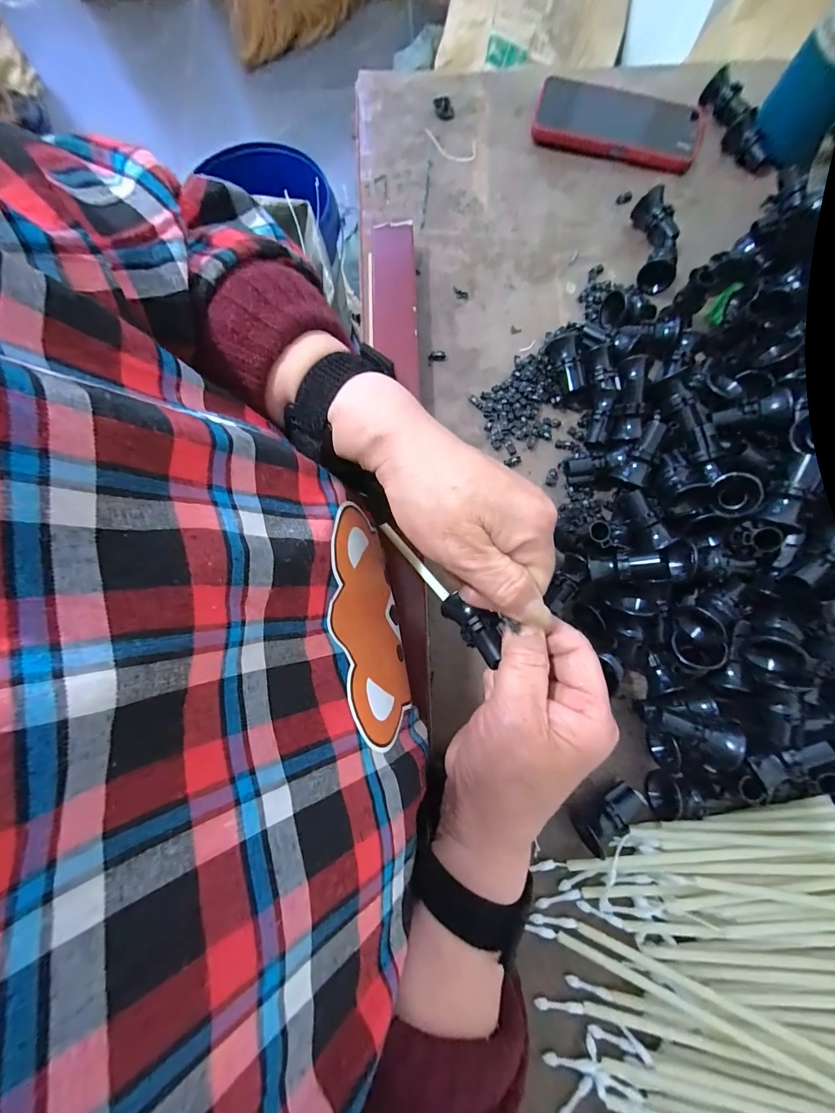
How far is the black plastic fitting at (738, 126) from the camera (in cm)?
40.1
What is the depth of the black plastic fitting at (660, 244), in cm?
36.7
